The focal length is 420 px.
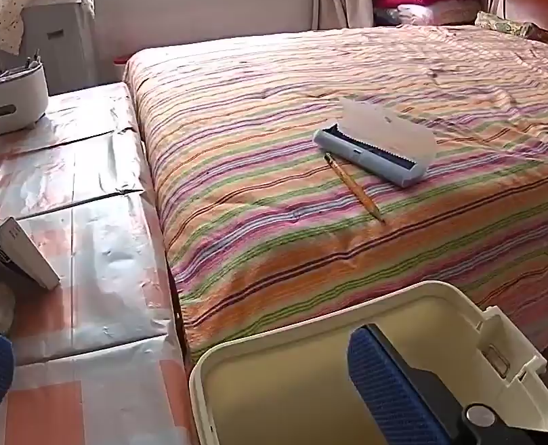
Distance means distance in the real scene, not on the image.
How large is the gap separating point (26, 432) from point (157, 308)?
142 millimetres

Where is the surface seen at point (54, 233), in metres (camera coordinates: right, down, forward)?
(-0.236, 0.013, 0.407)

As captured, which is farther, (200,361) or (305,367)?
(305,367)

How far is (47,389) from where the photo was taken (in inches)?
9.43

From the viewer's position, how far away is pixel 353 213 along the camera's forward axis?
0.416 meters

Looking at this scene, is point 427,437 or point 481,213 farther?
point 481,213

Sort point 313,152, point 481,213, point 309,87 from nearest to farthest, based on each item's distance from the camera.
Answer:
point 481,213 → point 313,152 → point 309,87

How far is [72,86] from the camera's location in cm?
192.9

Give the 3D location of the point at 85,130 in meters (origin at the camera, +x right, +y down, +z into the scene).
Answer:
(-0.341, -0.171, 0.693)

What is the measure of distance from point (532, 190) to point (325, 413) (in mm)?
382

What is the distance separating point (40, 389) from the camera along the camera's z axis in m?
0.238

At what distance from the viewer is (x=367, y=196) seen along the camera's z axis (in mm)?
430

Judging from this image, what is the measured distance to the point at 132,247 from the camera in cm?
38.4

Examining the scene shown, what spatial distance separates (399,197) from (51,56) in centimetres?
203.5

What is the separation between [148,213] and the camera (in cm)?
45.2

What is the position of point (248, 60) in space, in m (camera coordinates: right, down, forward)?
(-0.057, -0.436, 1.069)

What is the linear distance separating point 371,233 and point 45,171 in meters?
0.467

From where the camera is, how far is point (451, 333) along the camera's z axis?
311mm

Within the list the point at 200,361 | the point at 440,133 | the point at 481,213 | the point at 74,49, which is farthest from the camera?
the point at 74,49

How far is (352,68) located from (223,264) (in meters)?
0.748

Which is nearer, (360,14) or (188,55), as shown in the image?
(188,55)

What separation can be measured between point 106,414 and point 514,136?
65.6cm

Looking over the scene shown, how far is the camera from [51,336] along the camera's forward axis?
0.281 metres
